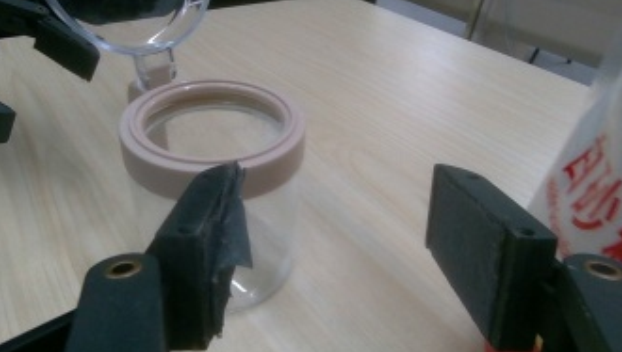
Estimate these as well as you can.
How far away does the spot at <170, 91> sit from the point where this was shot? Report lengths in metres.
0.185 m.
When you look at this picture and think about how far things are from the camera, which would you say is nearer, the spot at <504, 268> or the spot at <70, 294>?
The spot at <504, 268>.
From the camera's point of view, is the spot at <55, 185> or the spot at <176, 170> farther away?
The spot at <55, 185>.
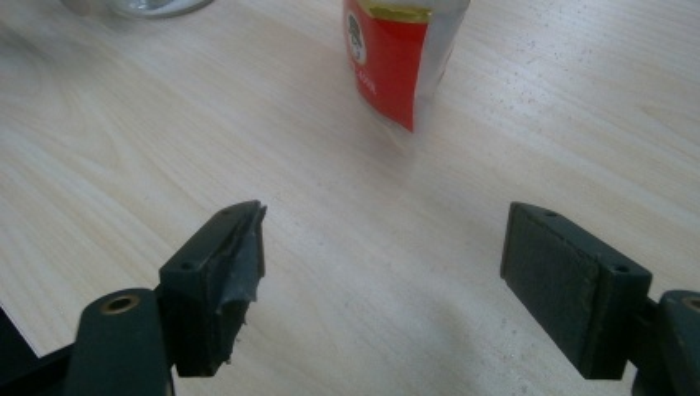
How far away does the spot at <85, 212> sit from the point where this was shot? Report lengths in metres.
0.148 m.
When you look at this picture and think about how far things are from the camera, which would you say is nearer, the spot at <52, 243> or the spot at <134, 144>?
The spot at <52, 243>.
From the camera's point of view, is the spot at <469, 325> or the spot at <317, 134> farther away?
The spot at <317, 134>.
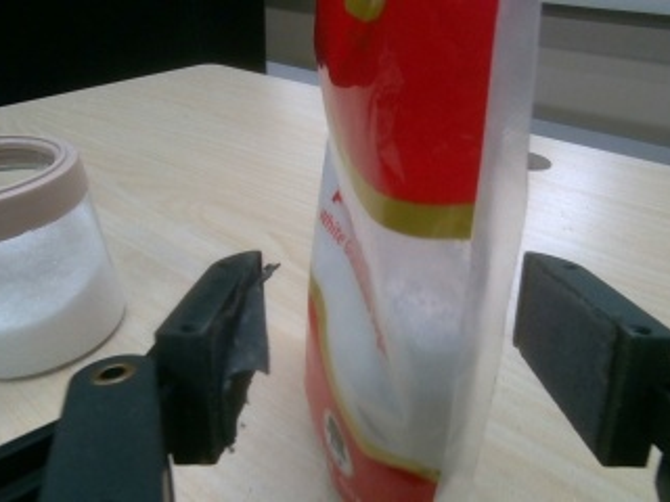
How far away does the spot at <181, 107> sit from the point where this was shot? Report lengths in metres.
0.536 m.
When you look at this picture and think about how far things are from the camera, which would you say is nearer, the spot at <51, 132> or the spot at <250, 423>?
The spot at <250, 423>.
From the camera's point of view, is the spot at <643, 237> or the spot at <627, 132> farther away?
The spot at <627, 132>.
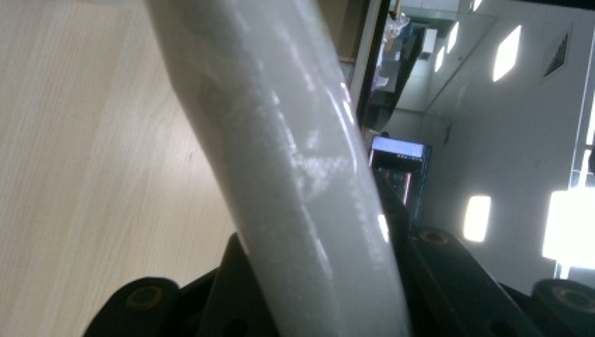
How far away does the spot at <121, 97> sit from the point where this was shot? Report lengths in metres.
0.233 m.
When you look at this picture and think about how far things are from the camera, which would you say is nearer, the spot at <148, 225> or the spot at <491, 111>?
The spot at <148, 225>.
From the camera's point of view, is the spot at <70, 173> or the spot at <281, 188> farther away?
The spot at <70, 173>.
